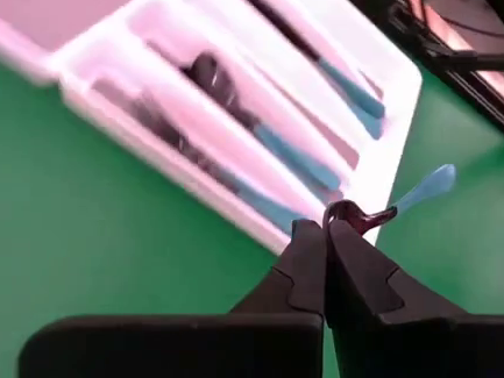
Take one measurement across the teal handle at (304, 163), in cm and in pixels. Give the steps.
Actual span ≈ 10.0 cm
Endpoints: (254, 130), (339, 187)
Span in the image = √((339 − 254)² + (187 − 130)²) = 102 px
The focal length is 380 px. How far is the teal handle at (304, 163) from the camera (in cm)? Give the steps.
Distance from the camera = focal length × actual span / span in the image = 380 × 10.0 / 102 = 37.3 cm
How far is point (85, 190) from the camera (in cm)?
25.7
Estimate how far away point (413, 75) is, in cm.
46.8
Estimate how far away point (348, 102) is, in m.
0.424
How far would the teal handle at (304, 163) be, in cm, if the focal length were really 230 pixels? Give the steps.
Distance from the camera = focal length × actual span / span in the image = 230 × 10.0 / 102 = 22.5 cm
